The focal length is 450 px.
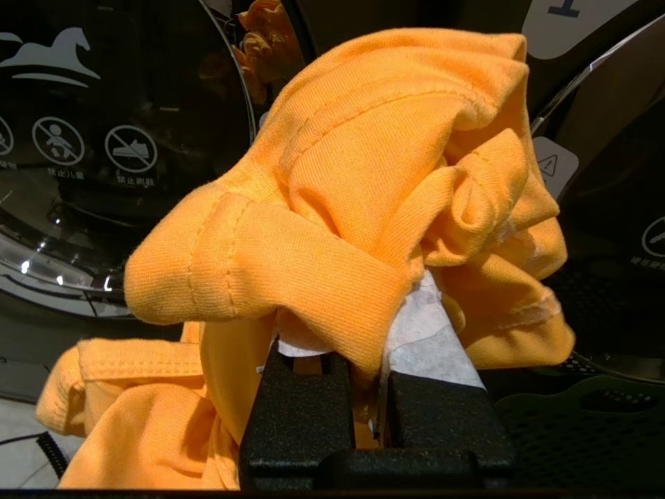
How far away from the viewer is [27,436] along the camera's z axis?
2.501 ft

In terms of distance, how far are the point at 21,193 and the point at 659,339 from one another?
0.78m

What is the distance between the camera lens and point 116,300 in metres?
0.58

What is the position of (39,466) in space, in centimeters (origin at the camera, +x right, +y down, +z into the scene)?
(-49.2, 36.3, 73.1)

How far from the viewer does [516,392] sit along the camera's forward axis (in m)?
0.62

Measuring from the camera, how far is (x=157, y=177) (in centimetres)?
48.8

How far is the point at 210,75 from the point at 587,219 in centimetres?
39.4

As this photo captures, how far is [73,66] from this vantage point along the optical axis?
414mm

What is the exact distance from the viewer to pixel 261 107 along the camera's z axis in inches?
16.99

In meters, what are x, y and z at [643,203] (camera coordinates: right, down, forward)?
(0.300, -0.045, 0.450)

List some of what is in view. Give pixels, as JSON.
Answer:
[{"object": "orange garment", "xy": [352, 195]}]

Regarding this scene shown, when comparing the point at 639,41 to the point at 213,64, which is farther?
the point at 213,64

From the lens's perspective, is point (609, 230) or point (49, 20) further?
point (609, 230)

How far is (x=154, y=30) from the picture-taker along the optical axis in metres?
0.39

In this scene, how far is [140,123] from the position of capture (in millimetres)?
448

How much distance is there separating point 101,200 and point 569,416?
0.66 meters

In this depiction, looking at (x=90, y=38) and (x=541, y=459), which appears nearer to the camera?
(x=90, y=38)

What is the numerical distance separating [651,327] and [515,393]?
0.18 m
